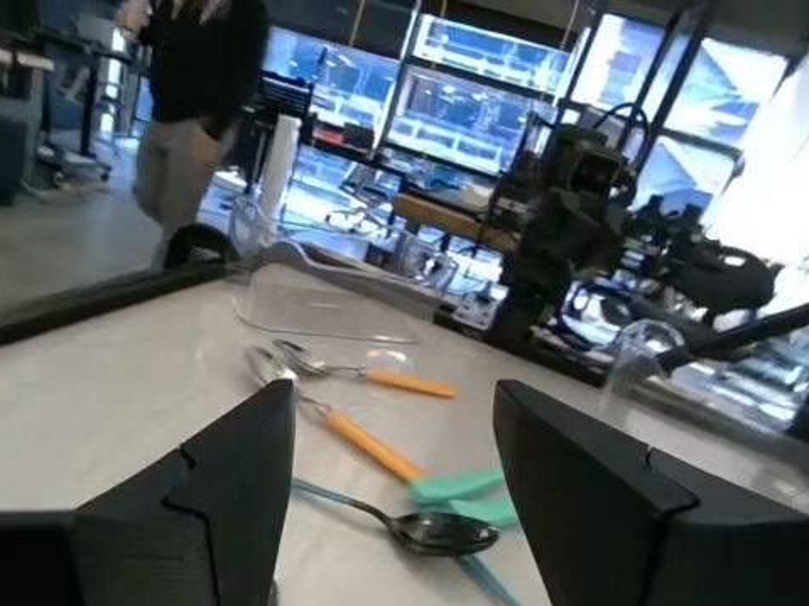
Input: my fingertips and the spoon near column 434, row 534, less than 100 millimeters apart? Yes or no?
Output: No
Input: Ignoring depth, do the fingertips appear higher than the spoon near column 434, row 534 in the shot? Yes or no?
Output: Yes
